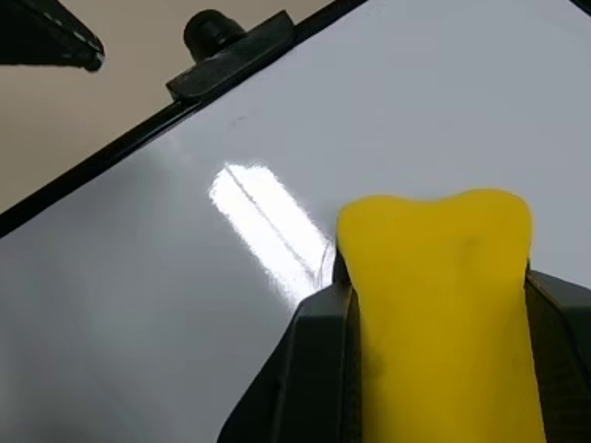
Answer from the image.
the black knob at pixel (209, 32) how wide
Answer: Roughly 1.2 centimetres.
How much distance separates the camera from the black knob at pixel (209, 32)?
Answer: About 13.8 centimetres from the camera.
